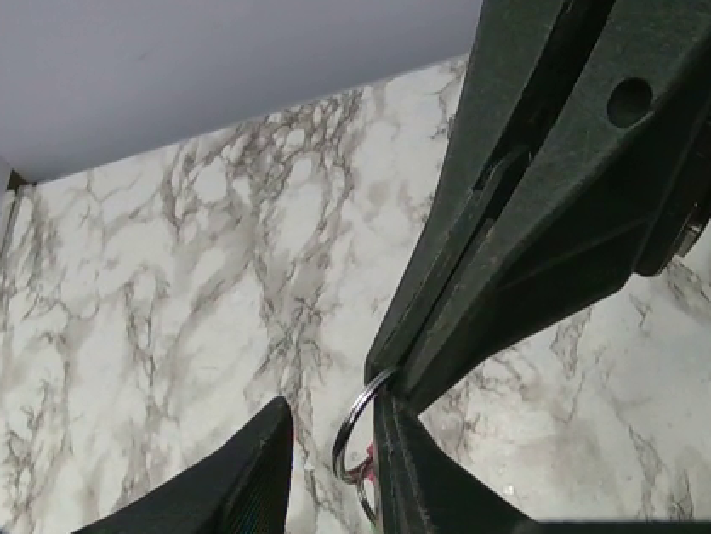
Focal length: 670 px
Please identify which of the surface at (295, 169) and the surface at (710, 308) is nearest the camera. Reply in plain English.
That would be the surface at (710, 308).
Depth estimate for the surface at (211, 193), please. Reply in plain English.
26.9 inches.
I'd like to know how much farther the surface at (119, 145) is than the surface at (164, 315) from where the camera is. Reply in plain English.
Depth difference is 7.7 inches.
